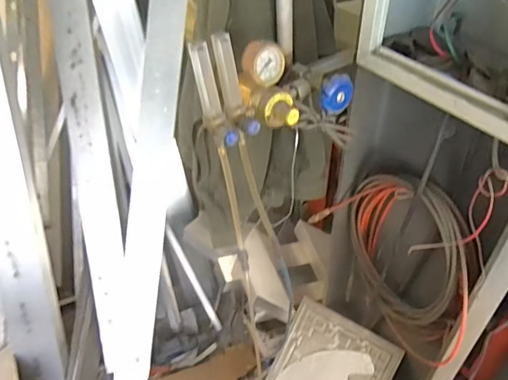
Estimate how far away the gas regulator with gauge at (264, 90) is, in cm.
62.2
